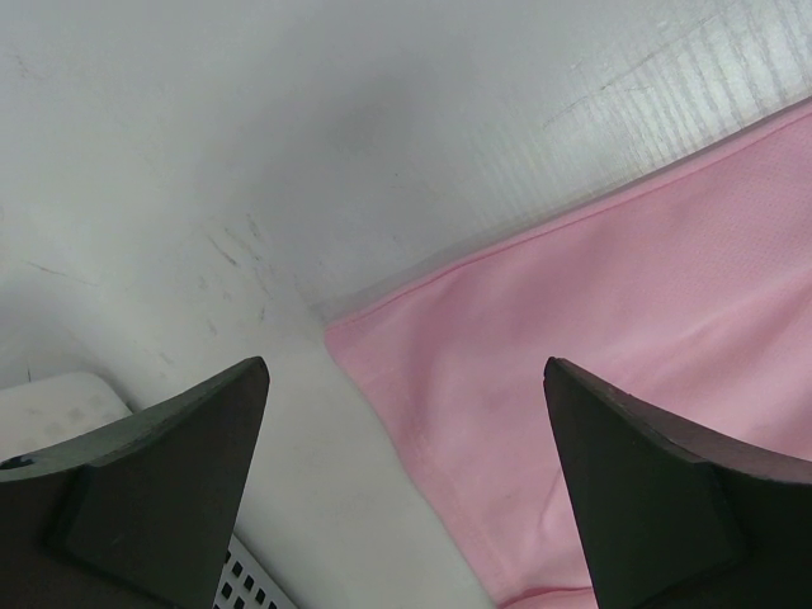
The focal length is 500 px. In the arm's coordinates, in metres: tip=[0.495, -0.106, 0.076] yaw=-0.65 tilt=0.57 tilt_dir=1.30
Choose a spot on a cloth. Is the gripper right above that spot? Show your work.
Cloth: pixel (669, 286)
Where the gripper would land: (438, 305)
Offset right in the image ~ 0.084 m
Offset up in the image ~ 0.015 m
Image right, in the arm's axes = (cos(yaw), sin(yaw)) = (cos(-0.65), sin(-0.65)) = (0.796, -0.605)
Image up, in the arm's axes = (-sin(yaw), cos(yaw)) = (0.605, 0.796)
Move = offset right * image right + offset up * image up = 0.084 * (0.796, -0.605) + 0.015 * (0.605, 0.796) = (0.076, -0.039) m
Goal = tip + move = (0.495, -0.106) + (0.076, -0.039) = (0.571, -0.145) m
Length of the move = sqrt(0.076**2 + (-0.039)**2) = 0.085 m
Lined up (within 0.02 m)? 0.085 >= 0.02, so no
